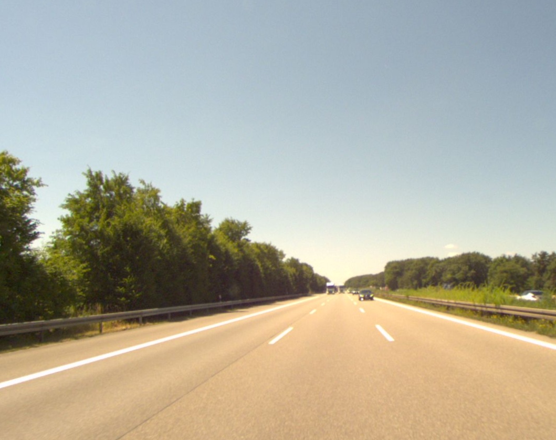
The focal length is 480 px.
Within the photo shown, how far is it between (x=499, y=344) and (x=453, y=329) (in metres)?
4.38

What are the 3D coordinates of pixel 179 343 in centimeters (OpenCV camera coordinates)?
(-318, 413, 1601)

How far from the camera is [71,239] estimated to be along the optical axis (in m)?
26.7

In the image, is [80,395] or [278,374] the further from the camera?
[278,374]

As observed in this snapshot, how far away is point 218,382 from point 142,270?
20187 millimetres

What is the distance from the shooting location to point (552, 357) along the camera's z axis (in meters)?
9.65

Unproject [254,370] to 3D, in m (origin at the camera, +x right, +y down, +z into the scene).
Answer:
(-0.44, 3.11, 9.62)

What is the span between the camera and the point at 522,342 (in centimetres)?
1216

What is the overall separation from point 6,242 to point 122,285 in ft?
30.2

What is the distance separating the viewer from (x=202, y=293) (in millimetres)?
39008

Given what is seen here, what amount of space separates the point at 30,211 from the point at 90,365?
407 inches

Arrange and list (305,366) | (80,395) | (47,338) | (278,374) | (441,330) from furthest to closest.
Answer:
(47,338)
(441,330)
(305,366)
(278,374)
(80,395)

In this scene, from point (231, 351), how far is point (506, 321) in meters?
10.3

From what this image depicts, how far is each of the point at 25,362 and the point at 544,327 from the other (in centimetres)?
1551

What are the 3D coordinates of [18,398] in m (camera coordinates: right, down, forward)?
(-4.28, 3.01, 8.23)

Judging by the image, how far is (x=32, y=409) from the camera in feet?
23.9

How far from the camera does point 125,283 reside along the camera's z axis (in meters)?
26.7

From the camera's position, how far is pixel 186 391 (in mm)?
7988

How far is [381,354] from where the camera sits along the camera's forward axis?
1125 cm

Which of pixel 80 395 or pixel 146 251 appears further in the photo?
pixel 146 251

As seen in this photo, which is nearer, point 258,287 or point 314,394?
point 314,394

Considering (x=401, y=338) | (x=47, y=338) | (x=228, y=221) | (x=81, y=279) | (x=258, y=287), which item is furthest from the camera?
(x=258, y=287)

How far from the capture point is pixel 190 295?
35460 millimetres
